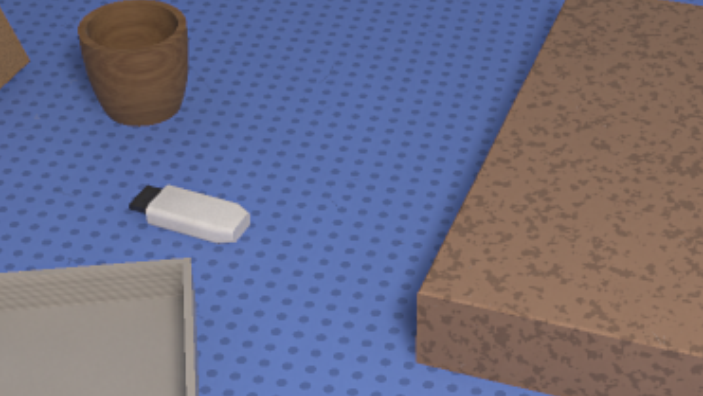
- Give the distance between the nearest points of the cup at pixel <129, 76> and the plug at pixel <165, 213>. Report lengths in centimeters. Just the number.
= 4.8
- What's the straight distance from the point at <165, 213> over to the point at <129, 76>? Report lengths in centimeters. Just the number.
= 7.2
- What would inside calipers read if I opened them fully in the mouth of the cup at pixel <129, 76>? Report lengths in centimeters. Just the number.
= 3.8
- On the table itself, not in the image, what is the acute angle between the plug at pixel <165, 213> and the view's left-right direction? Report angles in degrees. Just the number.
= 25
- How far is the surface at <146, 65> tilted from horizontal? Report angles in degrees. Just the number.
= 89
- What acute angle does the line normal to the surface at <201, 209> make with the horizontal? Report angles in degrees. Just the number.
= 90
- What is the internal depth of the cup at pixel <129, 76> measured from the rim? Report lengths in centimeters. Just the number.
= 3.7
